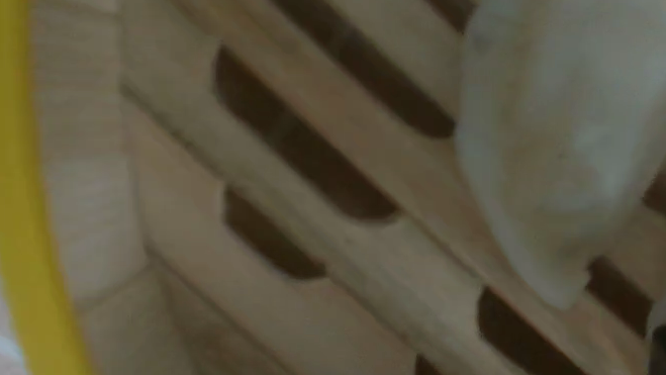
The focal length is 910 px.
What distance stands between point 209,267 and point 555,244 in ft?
0.166

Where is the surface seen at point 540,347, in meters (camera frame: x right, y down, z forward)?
(0.031, 0.024, 0.135)

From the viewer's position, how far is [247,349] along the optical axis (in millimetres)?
139

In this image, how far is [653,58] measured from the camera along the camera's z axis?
0.382 feet

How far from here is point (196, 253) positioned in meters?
0.138

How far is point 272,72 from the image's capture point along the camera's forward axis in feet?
0.445

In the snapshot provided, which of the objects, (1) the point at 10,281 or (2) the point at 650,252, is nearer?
(1) the point at 10,281

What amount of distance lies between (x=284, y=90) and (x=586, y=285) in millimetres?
53

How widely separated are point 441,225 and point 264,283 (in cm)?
2.8

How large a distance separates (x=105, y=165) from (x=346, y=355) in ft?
0.144

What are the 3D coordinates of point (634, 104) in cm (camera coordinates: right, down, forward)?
(3.9, -1.1, 11.7)

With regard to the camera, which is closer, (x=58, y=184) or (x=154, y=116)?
(x=58, y=184)

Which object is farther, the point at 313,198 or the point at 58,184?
the point at 313,198

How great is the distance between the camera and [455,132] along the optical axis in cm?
13.2

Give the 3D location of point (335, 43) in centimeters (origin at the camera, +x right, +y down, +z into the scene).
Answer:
(0.0, -2.1, 13.4)

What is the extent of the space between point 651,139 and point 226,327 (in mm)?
67

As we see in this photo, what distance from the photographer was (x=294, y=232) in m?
0.137

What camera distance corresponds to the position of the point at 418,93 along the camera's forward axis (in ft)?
0.438

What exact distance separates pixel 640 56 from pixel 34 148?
0.245 ft

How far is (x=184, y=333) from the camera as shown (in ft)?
0.456

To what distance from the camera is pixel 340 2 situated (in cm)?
13.4
